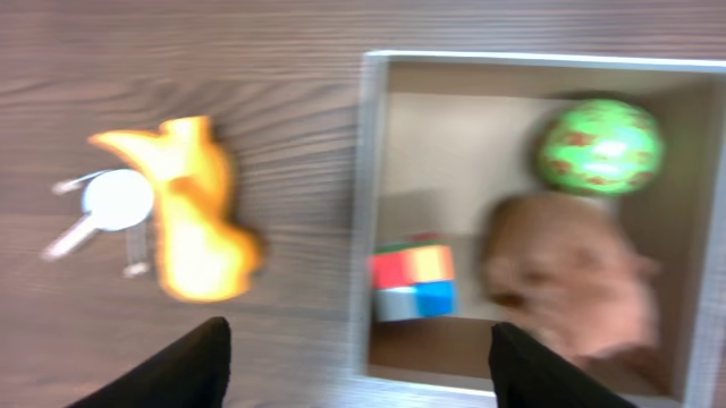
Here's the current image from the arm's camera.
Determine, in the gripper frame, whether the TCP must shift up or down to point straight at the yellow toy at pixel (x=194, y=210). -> down
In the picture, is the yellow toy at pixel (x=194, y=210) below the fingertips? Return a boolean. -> false
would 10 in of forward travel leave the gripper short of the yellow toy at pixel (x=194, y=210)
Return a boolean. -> false
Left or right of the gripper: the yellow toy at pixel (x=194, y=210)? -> left
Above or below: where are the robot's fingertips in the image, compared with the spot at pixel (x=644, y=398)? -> above
